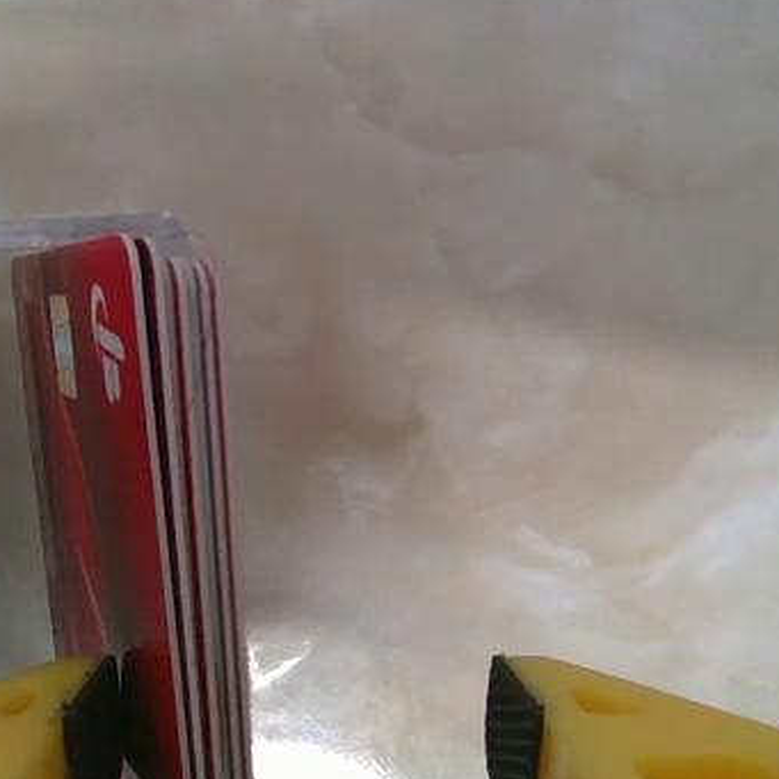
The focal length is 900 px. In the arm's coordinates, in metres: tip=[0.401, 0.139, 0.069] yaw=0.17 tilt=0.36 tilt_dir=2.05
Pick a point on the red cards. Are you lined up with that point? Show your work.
Red cards: at (129, 533)
Going straight down, the gripper lands at: (344, 532)
Offset right in the picture ≈ -0.017 m
Offset up in the picture ≈ 0.018 m
Picture right, in the arm's axes = (cos(yaw), sin(yaw)) = (cos(0.17), sin(0.17)) = (0.986, 0.169)
Picture up, in the arm's axes = (-sin(yaw), cos(yaw)) = (-0.169, 0.986)
Move = offset right × picture right + offset up × picture up = -0.017 × (0.986, 0.169) + 0.018 × (-0.169, 0.986) = (-0.020, 0.015) m
Target = tip + move = (0.401, 0.139) + (-0.020, 0.015) = (0.381, 0.154) m
Length of the move = √((-0.020)² + 0.015²) = 0.025 m
Lined up (within 0.02 m)? 0.025 ≥ 0.02, so no
